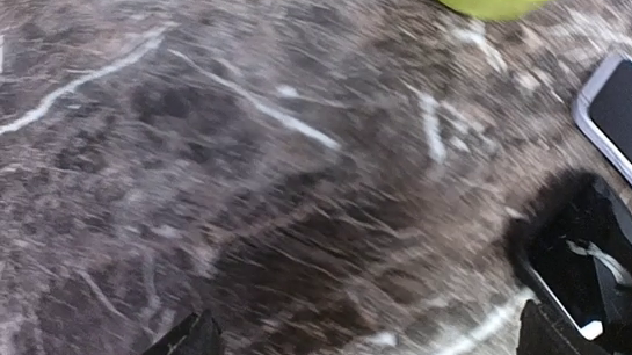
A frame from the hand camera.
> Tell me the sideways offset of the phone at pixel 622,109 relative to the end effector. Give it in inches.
6.4in right, roughly.
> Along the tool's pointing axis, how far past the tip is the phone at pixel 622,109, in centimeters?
That'd be 13.9cm.
